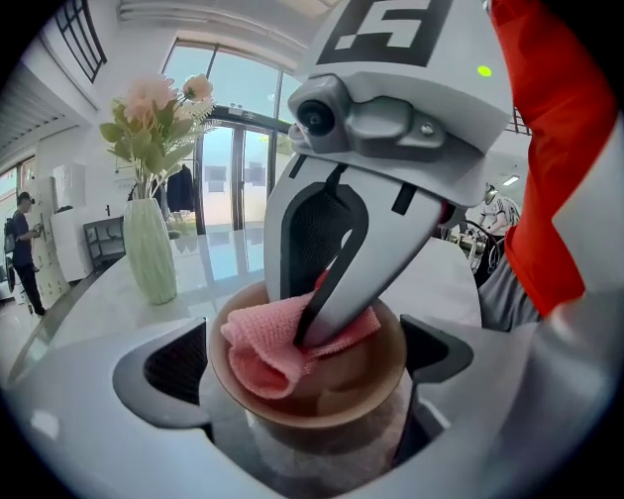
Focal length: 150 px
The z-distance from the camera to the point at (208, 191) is 2.467 meters.
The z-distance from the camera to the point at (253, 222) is 3.303 meters.
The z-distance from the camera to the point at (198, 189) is 2.324 meters.
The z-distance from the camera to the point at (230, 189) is 2.742 meters.
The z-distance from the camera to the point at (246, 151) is 2.693 meters.
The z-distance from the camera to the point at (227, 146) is 2.404 meters.
